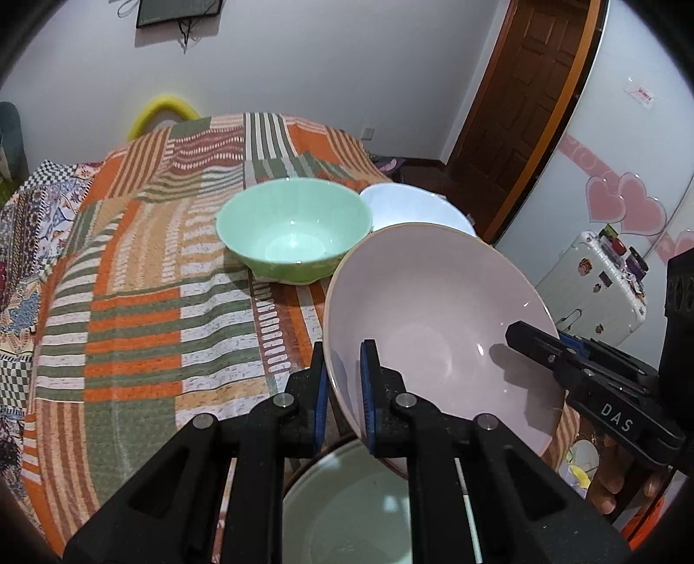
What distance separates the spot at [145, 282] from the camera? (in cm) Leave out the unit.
22.3
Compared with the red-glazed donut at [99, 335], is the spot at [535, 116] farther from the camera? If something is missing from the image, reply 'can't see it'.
can't see it
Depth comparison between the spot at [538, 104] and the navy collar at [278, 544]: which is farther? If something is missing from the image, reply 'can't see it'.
can't see it
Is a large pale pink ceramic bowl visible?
yes
